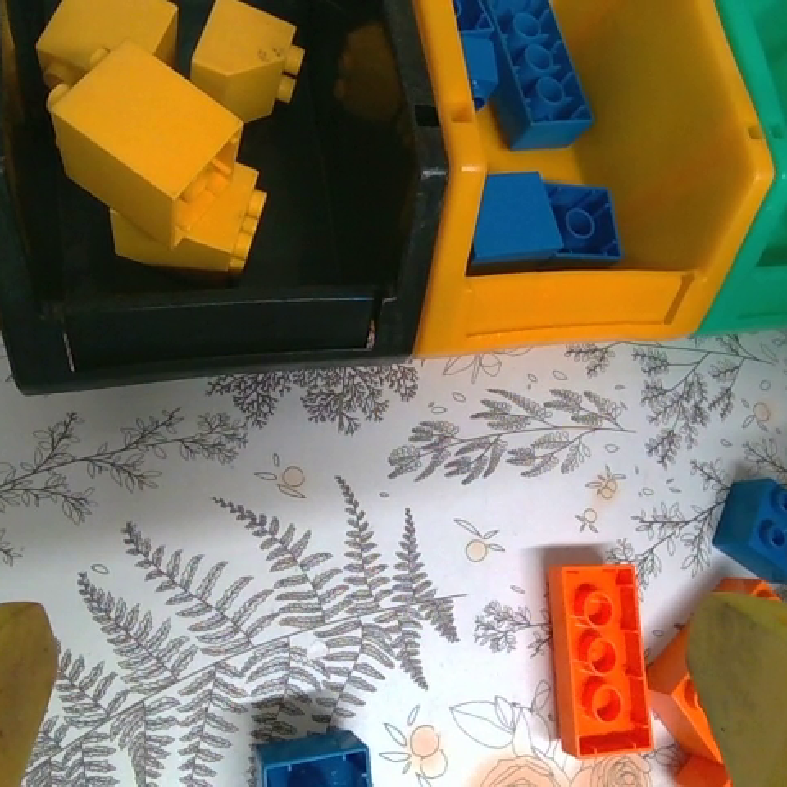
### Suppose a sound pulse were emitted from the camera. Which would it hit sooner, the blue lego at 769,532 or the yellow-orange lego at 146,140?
the yellow-orange lego

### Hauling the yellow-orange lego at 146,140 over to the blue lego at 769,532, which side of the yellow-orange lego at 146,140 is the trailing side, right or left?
left

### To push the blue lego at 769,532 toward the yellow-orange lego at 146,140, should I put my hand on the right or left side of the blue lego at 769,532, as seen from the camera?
right

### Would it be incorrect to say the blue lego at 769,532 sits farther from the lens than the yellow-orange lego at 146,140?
no

